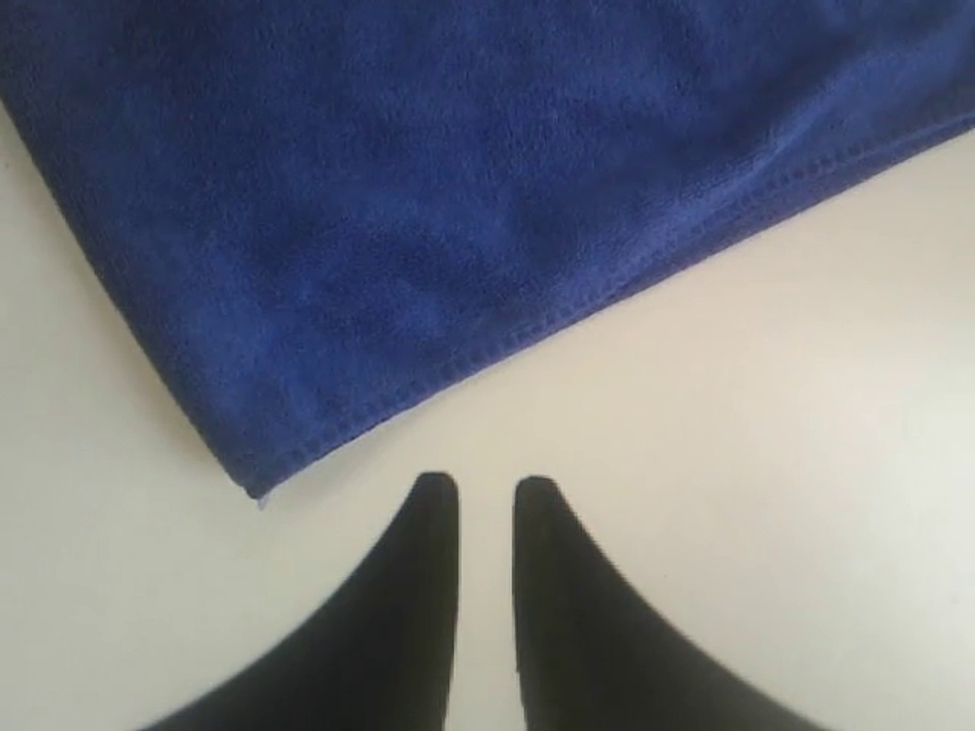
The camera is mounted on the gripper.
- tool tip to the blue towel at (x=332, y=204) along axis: 10.7 cm.
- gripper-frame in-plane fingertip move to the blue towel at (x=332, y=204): 4.0 cm left, 3.3 cm up.
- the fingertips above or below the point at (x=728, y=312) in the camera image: Below.
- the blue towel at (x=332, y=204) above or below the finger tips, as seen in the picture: Above.
